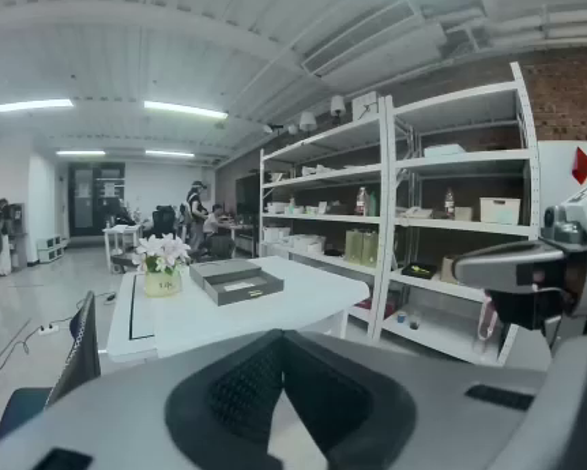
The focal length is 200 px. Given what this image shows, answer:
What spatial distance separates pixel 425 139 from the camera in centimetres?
174.3

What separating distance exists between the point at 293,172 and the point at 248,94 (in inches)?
63.00

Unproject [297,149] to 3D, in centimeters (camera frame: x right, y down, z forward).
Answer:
(6.1, -106.9, 244.9)

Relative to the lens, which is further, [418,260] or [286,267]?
[418,260]

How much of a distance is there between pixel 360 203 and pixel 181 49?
254.0 cm

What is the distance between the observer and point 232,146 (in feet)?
17.75

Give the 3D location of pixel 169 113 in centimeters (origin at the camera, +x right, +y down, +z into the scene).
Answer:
(-225.8, -226.4, 307.7)

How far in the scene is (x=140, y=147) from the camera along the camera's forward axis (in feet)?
13.80

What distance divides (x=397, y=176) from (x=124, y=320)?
179.5 centimetres

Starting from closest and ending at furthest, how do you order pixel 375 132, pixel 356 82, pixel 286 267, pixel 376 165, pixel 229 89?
pixel 286 267, pixel 376 165, pixel 375 132, pixel 356 82, pixel 229 89

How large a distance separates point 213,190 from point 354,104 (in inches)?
221.84

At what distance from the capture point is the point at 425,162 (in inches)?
51.20

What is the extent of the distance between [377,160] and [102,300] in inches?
146.96

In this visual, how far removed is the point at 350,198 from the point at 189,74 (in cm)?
268.0

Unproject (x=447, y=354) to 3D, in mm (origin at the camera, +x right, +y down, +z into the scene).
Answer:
(1202, 920, 1277)

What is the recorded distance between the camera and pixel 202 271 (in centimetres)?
68.8

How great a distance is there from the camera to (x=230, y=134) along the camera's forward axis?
4476 millimetres

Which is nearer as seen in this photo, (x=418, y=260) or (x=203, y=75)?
(x=418, y=260)

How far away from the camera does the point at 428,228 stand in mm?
1791

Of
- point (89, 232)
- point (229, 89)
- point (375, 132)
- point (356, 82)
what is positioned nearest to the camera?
point (375, 132)

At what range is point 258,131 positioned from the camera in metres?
4.36

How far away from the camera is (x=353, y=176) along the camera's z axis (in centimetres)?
196.7

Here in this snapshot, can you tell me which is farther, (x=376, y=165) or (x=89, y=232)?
(x=89, y=232)
